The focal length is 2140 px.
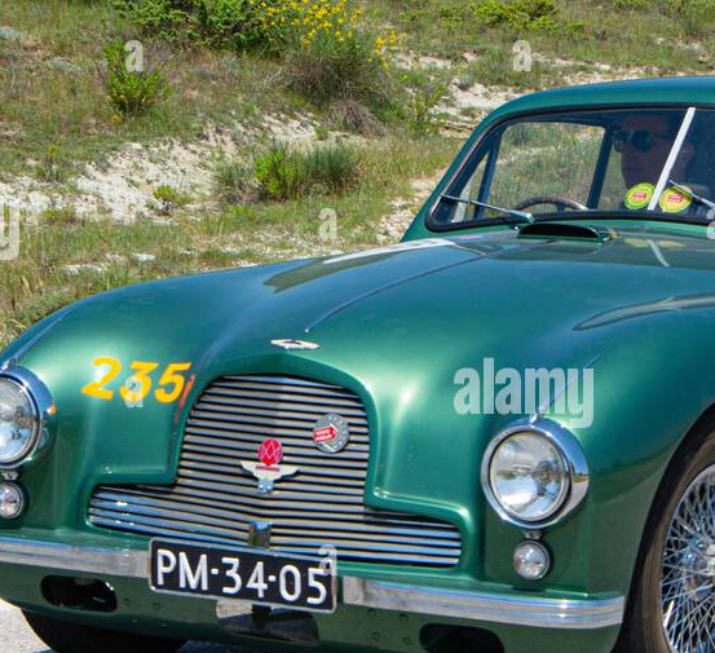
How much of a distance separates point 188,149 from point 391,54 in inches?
260

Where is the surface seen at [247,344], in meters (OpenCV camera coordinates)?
(-0.28, 0.05, 5.50)

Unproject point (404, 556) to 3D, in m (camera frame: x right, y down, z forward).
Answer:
(0.11, 0.55, 5.11)

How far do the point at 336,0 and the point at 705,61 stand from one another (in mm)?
6104

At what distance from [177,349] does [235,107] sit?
62.1 ft

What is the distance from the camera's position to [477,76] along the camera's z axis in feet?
94.7

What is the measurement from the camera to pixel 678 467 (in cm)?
520

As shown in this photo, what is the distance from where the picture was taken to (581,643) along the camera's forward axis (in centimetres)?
497

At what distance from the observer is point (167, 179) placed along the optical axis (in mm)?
22173

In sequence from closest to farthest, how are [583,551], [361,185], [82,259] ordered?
[583,551] → [82,259] → [361,185]

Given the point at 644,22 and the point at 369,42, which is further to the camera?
the point at 644,22

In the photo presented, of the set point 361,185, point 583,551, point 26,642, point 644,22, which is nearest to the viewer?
point 583,551

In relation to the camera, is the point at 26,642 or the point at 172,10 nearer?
the point at 26,642

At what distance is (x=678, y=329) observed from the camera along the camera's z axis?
5315 mm

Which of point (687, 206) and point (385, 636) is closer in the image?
point (385, 636)

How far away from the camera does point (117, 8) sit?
26.7 metres

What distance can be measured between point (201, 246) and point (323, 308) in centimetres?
1378

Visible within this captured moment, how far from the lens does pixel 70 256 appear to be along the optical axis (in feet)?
60.4

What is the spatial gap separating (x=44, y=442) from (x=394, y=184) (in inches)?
662

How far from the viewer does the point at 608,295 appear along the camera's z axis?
18.1 ft

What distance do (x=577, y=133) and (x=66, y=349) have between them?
196cm

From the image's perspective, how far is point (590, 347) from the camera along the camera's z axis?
517cm

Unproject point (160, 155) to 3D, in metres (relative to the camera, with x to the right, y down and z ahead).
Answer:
(-2.02, -1.76, 22.54)
